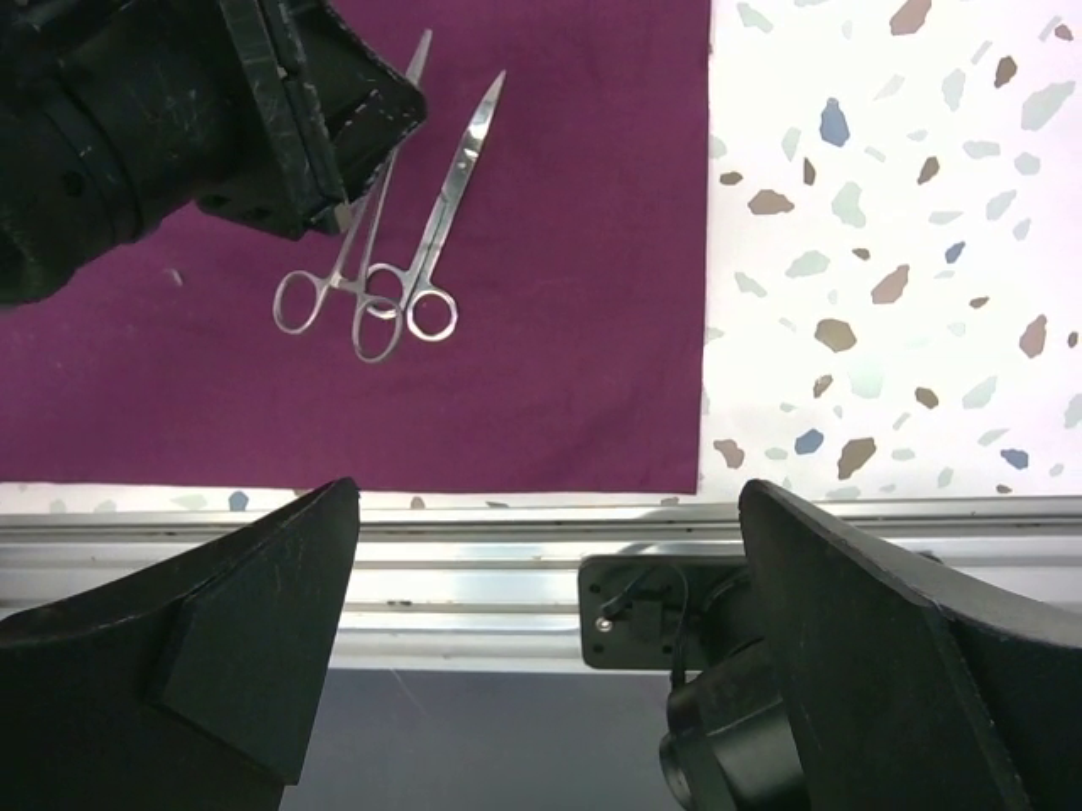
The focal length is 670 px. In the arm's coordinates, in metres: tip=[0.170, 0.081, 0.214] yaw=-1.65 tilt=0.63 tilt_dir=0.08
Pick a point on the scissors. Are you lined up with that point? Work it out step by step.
Scissors: pixel (335, 279)
Where the gripper would land if it went straight down: (600, 352)
Error right in the image ≈ -0.139 m
Error up in the image ≈ 0.038 m
Image right, in the arm's axes = (cos(yaw), sin(yaw)) = (cos(-1.65), sin(-1.65)) = (-0.079, -0.997)
Image up, in the arm's axes = (-sin(yaw), cos(yaw)) = (0.997, -0.079)
Move = error right * image right + error up * image up = -0.139 * (-0.079, -0.997) + 0.038 * (0.997, -0.079) = (0.049, 0.136) m
Target = tip + move = (0.170, 0.081) + (0.049, 0.136) = (0.219, 0.217) m
Distance to move = sqrt(0.049^2 + 0.136^2) = 0.145 m
Lined up (within 0.02 m)? 0.145 >= 0.02, so no
